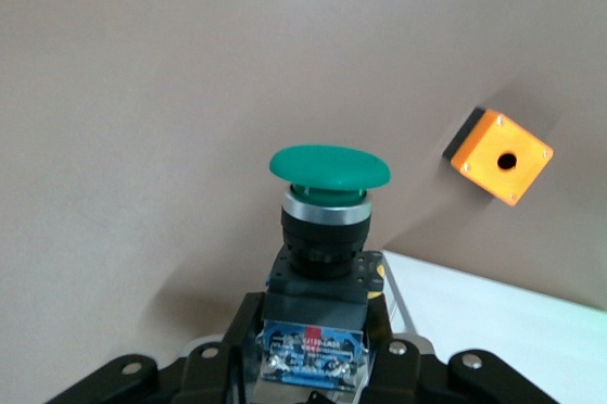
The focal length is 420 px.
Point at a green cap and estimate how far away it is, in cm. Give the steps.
Position in the image: (327, 169)
Endpoints: (276, 175), (389, 175)
Size in pixels = 389 - 276 = 113 px
Actual size: about 3.7 cm
Depth = focal length * actual size / size in pixels = 420 * 3.7 / 113 = 13.8 cm
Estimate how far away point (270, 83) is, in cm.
46.2
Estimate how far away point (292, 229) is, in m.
0.135
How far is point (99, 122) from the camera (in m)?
0.459
